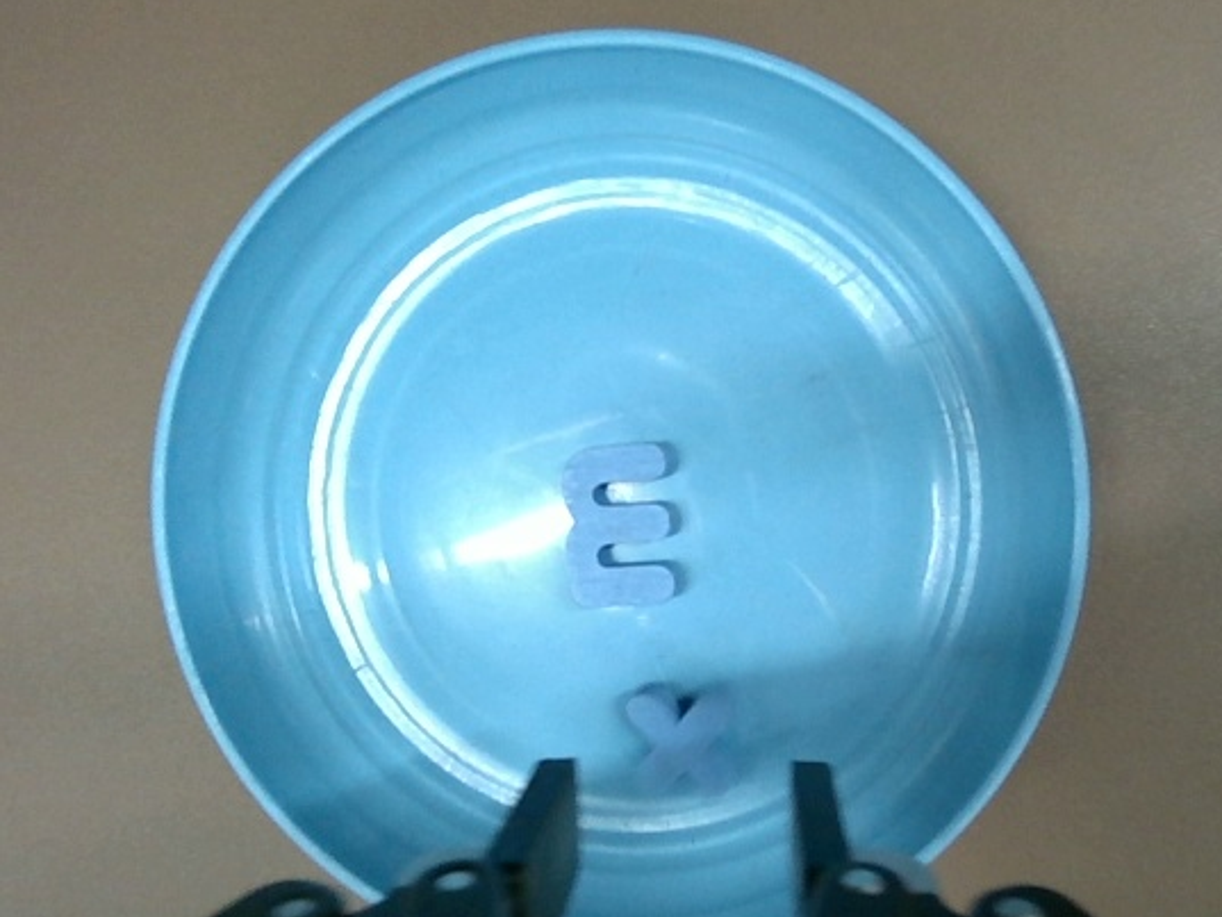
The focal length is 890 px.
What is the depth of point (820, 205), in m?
0.193
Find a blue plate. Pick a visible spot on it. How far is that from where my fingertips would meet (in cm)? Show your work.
Where the fingertips would meet: pixel (680, 841), depth ≈ 16.4 cm
Blue plate: pixel (620, 408), depth ≈ 20.6 cm
Forward = object depth − fingertip depth = 20.6 − 16.4 = 4.2 cm
Right of the fingertips ≈ -1.7 cm
Down from the fingertips ≈ -8.5 cm
Straight-line distance = √(forward² + right² + down²) = √(4.2² + (-1.7)² + (-8.5)²) = 9.6 cm
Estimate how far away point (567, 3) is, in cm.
20.8
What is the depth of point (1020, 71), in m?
0.202
